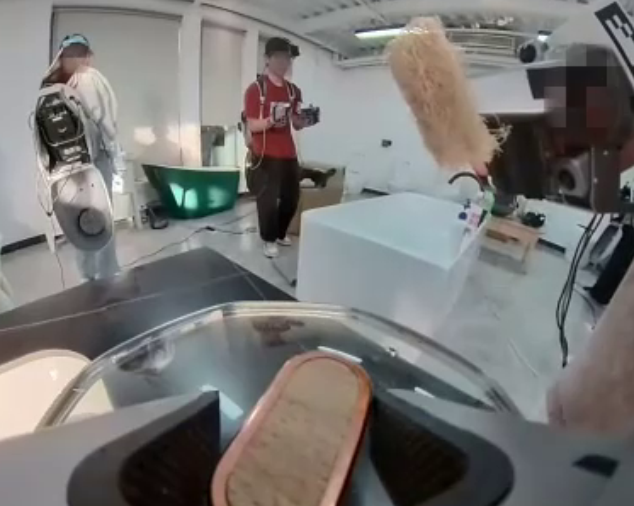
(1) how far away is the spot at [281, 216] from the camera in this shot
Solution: 214.8 centimeters
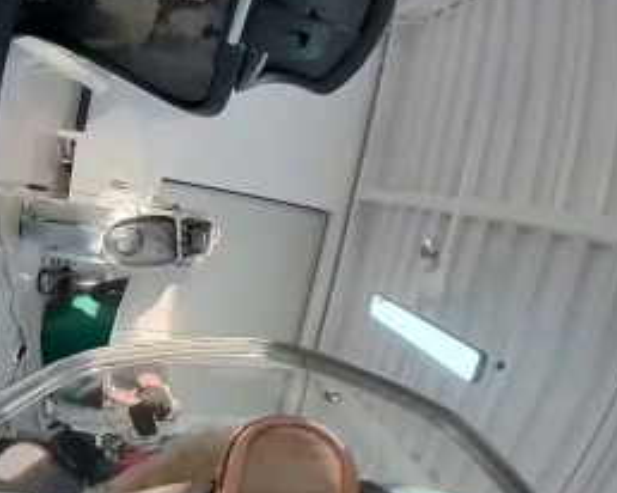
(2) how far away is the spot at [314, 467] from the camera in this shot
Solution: 9.5 centimeters
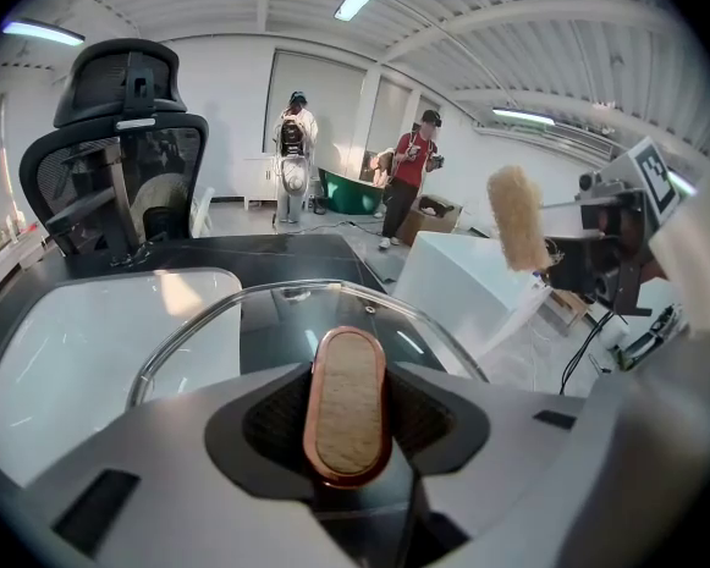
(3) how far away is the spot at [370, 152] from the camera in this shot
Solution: 288.4 centimeters
